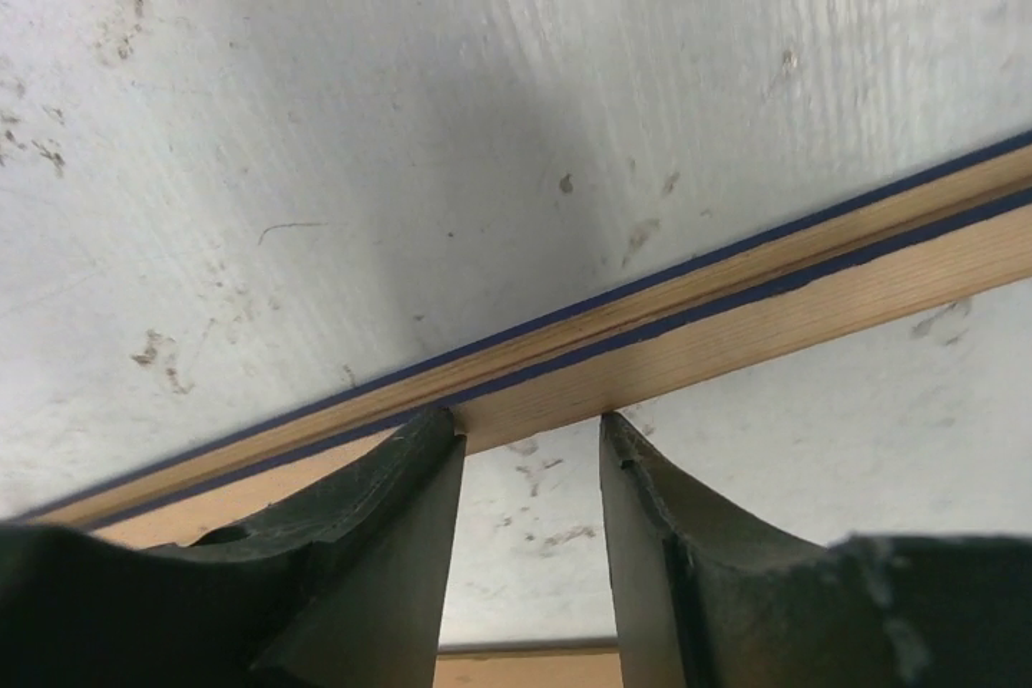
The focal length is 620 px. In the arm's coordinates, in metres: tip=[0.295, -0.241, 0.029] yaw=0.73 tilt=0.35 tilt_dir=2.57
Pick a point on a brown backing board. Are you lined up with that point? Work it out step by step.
Brown backing board: at (641, 371)
Going straight down, the gripper lands at: (534, 382)
Offset right in the picture ≈ 0.028 m
Offset up in the picture ≈ 0.004 m
Picture right, in the arm's axes = (cos(yaw), sin(yaw)) = (cos(0.73), sin(0.73)) = (0.745, 0.667)
Picture up, in the arm's axes = (-sin(yaw), cos(yaw)) = (-0.667, 0.745)
Move = offset right * picture right + offset up * picture up = 0.028 * (0.745, 0.667) + 0.004 * (-0.667, 0.745) = (0.018, 0.022) m
Goal = tip + move = (0.295, -0.241) + (0.018, 0.022) = (0.313, -0.219) m
Distance to move = sqrt(0.018^2 + 0.022^2) = 0.028 m
Lined up (within 0.02 m)? 0.028 >= 0.02, so no
